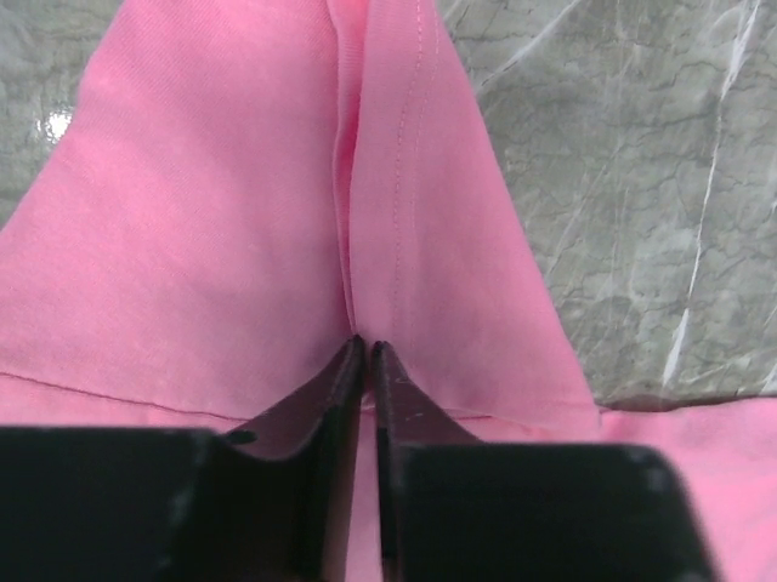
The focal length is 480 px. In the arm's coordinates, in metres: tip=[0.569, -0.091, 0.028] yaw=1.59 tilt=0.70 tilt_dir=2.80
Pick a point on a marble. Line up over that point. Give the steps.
Marble: pixel (629, 114)
Spot straight below the gripper: (363, 344)
Error right in the image: about 0.090 m
Error up in the image: about 0.074 m
Image right, in the arm's axes = (cos(yaw), sin(yaw)) = (cos(1.59), sin(1.59)) = (-0.019, 1.000)
Image up, in the arm's axes = (-sin(yaw), cos(yaw)) = (-1.000, -0.019)
Move = error right * image right + error up * image up = 0.090 * (-0.019, 1.000) + 0.074 * (-1.000, -0.019) = (-0.076, 0.089) m
New position = tip + move = (0.569, -0.091) + (-0.076, 0.089) = (0.493, -0.002) m
Length of the move = sqrt((-0.076)^2 + 0.089^2) = 0.117 m
Lined up before the move (within 0.02 m)? 0.117 >= 0.02, so no
